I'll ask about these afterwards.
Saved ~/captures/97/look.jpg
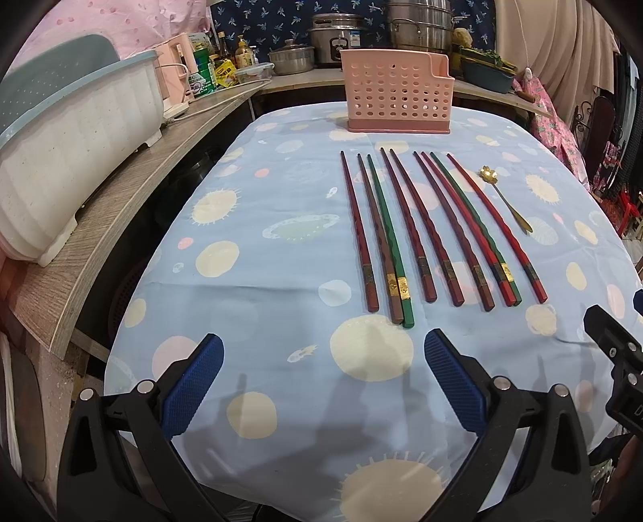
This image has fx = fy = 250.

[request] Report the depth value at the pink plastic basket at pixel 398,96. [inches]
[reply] 12.3
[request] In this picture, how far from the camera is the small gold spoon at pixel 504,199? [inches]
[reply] 9.1
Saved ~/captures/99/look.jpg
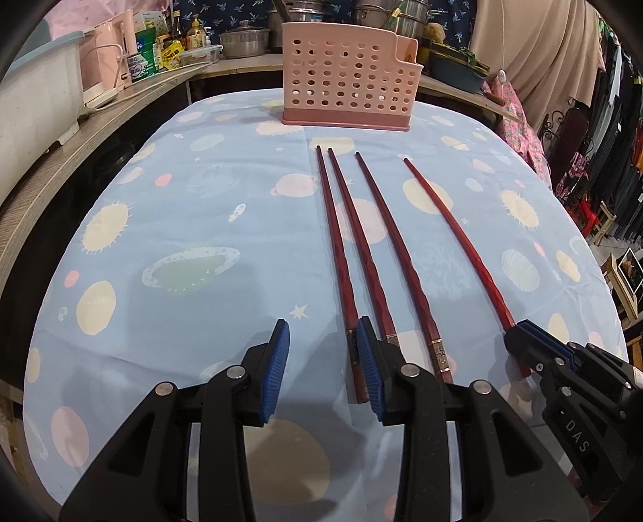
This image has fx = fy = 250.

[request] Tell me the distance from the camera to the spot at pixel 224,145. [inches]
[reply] 9.9
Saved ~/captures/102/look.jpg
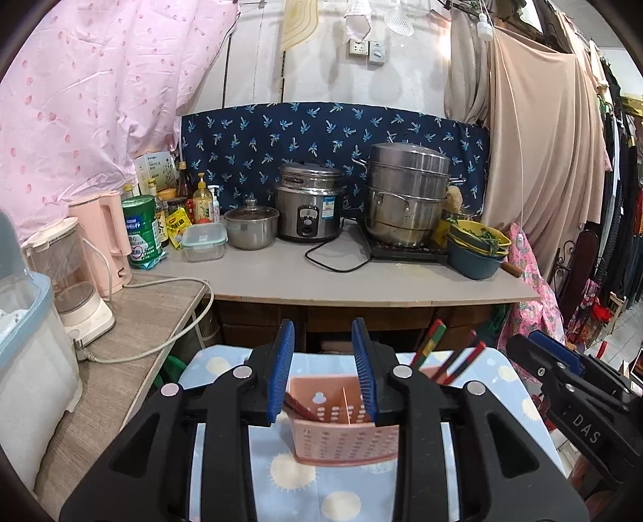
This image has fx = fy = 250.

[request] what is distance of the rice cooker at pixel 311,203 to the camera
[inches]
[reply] 30.8
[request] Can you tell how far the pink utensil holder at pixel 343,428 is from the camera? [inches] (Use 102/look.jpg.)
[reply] 7.6
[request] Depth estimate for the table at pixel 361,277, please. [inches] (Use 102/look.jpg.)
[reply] 26.6
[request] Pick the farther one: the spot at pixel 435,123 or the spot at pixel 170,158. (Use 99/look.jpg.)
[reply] spot at pixel 435,123
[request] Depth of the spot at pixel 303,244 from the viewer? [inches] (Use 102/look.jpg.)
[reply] 33.5
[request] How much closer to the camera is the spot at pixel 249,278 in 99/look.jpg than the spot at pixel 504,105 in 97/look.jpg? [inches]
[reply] 17.7
